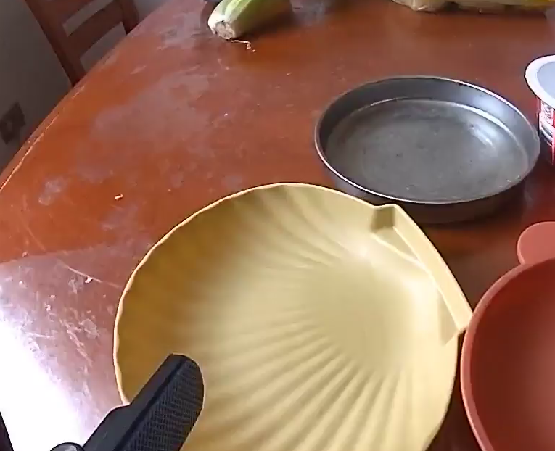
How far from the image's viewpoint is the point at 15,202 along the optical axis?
31.5cm

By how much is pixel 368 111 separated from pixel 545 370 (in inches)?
8.36

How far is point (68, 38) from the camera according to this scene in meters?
0.98

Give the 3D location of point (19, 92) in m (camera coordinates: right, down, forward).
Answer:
(-0.804, -0.385, 1.141)

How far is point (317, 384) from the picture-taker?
16.9cm

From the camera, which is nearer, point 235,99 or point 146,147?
point 146,147

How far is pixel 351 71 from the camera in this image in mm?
365

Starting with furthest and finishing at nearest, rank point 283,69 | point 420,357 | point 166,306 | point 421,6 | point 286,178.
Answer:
1. point 421,6
2. point 283,69
3. point 286,178
4. point 166,306
5. point 420,357

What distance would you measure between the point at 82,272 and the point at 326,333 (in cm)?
15.2

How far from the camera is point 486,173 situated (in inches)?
9.66

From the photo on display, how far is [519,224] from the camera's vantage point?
0.707 ft

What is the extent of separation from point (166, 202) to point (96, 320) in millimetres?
89

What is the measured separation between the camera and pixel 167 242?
0.21m

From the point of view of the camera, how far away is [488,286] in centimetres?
19.2

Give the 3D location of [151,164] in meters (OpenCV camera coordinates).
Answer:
(-0.093, -0.043, 0.312)

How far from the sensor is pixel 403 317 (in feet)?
0.60

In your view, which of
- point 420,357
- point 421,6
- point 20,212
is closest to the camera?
point 420,357

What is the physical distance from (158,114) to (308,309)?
0.795 feet

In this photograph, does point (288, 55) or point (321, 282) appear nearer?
point (321, 282)

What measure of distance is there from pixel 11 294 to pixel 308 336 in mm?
195

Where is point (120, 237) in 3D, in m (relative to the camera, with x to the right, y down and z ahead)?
(-0.097, 0.007, 0.262)

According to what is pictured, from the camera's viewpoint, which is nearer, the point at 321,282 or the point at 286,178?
the point at 321,282

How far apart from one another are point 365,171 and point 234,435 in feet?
0.56
